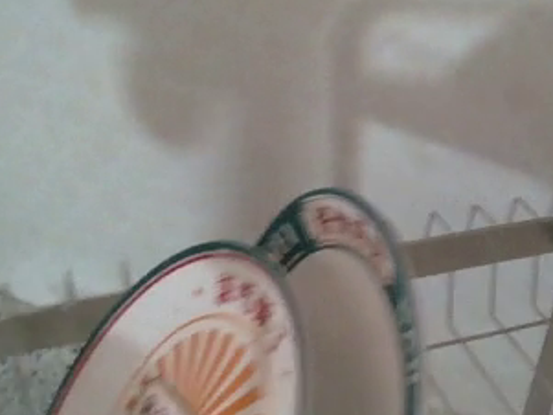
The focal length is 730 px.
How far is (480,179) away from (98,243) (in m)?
0.442

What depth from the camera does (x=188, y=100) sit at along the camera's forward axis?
25.08 inches

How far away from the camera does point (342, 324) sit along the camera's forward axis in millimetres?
289

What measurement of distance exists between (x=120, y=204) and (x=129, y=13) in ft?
0.702

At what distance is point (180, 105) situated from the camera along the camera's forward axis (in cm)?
64.5

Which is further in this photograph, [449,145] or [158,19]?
[158,19]

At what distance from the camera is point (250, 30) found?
22.40 inches

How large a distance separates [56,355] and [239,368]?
171 mm

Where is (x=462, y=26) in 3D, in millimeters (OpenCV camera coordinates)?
(128, -124, 487)

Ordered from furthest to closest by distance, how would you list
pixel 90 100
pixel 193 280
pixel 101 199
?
1. pixel 101 199
2. pixel 90 100
3. pixel 193 280

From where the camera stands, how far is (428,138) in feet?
1.790

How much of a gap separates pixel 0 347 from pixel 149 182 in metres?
0.347

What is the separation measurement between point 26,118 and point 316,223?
0.527 m

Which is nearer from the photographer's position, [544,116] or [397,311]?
[397,311]

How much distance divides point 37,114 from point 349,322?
0.549 meters

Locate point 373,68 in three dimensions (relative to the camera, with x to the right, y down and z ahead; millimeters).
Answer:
(73, -103, 536)

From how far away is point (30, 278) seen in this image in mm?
910

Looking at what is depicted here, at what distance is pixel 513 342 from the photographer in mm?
613

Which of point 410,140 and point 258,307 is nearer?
point 258,307

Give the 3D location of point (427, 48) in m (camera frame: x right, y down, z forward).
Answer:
(0.107, -0.113, 0.507)

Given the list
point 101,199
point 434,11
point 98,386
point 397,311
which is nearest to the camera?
point 397,311

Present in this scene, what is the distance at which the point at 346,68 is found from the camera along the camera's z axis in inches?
21.51

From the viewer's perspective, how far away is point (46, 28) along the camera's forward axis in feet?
2.210
